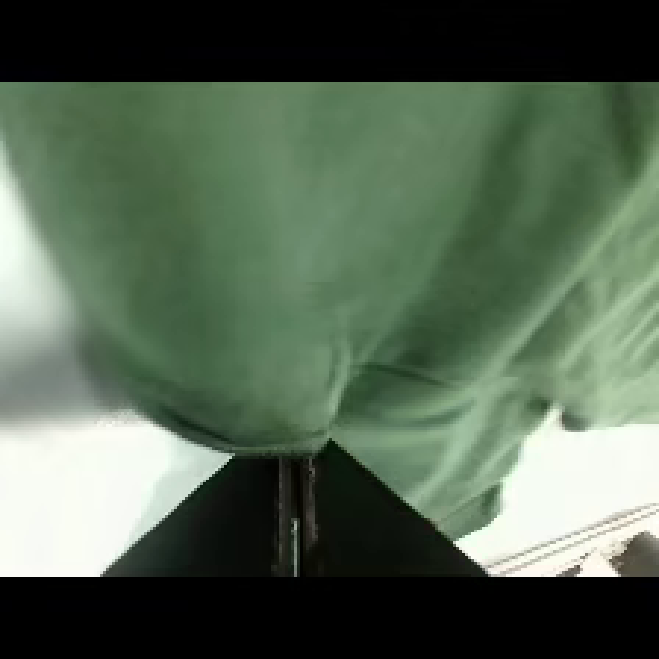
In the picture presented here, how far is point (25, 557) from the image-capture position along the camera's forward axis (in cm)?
15.9

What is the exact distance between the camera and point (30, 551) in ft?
0.520

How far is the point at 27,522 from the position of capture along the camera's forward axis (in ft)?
0.497

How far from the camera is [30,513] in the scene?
0.493 ft

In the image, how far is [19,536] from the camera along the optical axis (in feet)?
0.501
